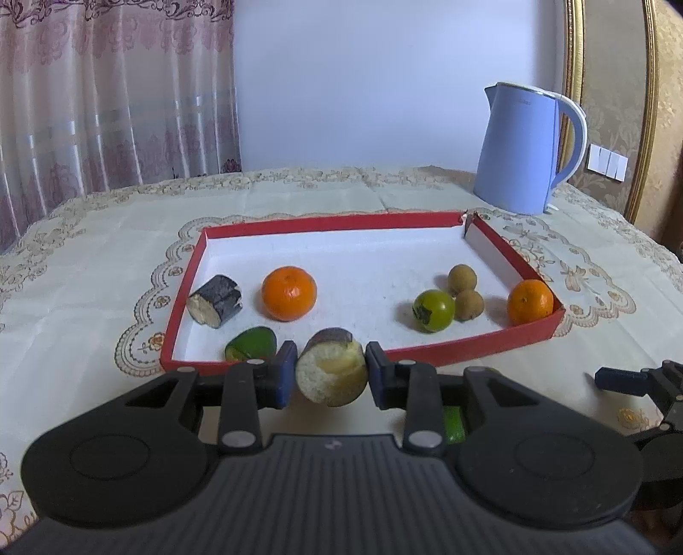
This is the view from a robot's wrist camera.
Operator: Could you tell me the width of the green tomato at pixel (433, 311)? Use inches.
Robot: ~1.3in
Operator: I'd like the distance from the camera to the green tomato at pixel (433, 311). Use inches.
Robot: ~9.0in
